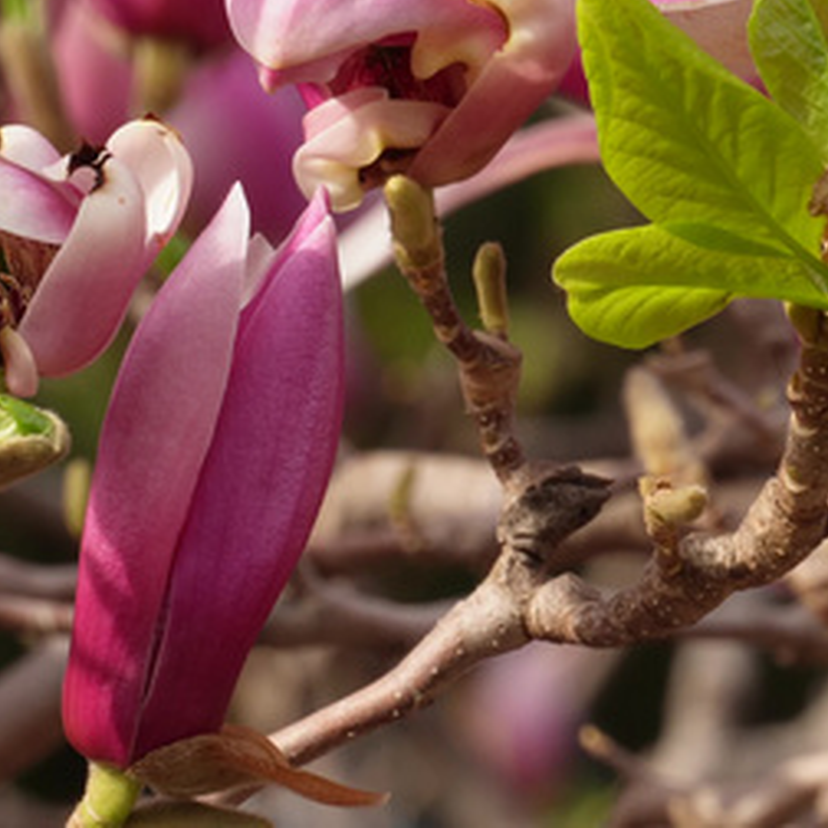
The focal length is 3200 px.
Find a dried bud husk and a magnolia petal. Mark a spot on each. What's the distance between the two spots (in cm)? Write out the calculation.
Dried bud husk: pixel (241, 770), depth ≈ 44.9 cm
Magnolia petal: pixel (149, 484), depth ≈ 44.1 cm
Offset in the image plane ≈ 4.2 cm
Depth offset = 44.9 - 44.1 = 0.8 cm
Straight-line distance = √(offset in the image plane² + depth offset²) = √(4.2² + 0.8²) = 4.3 cm
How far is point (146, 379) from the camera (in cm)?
44.0
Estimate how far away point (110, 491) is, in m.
0.443
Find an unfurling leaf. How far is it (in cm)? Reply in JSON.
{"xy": [803, 37], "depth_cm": 41.8}
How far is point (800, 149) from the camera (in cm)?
41.3
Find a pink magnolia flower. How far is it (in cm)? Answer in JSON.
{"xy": [202, 484], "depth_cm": 44.5}
